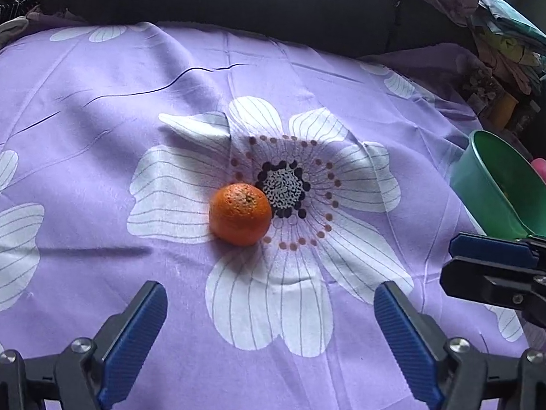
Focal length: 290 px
> If I add a logo on one half, which half keeps it off the part of the purple flower-printed cloth at column 64, row 185, right or left? Return JSON.
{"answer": "right"}
> To centre the purple flower-printed cloth at column 64, row 185 in a zoomed-in view, which direction should the view window pan, right or left? Return JSON.
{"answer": "left"}
